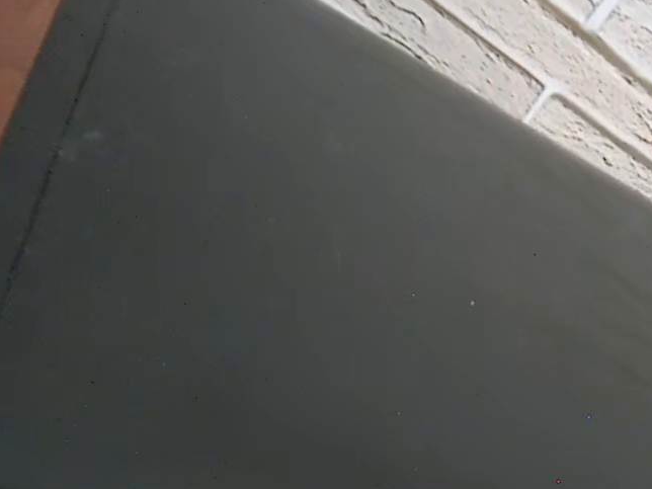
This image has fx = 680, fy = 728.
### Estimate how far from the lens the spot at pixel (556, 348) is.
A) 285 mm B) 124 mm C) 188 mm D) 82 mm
C

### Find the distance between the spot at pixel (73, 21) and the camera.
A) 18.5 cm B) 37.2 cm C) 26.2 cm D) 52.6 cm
A

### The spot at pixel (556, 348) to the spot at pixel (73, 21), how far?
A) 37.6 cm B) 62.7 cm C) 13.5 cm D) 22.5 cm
C

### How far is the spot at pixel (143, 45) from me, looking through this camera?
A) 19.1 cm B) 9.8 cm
A

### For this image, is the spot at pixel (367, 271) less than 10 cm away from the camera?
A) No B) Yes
A

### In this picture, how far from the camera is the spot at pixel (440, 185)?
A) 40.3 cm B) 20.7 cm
B

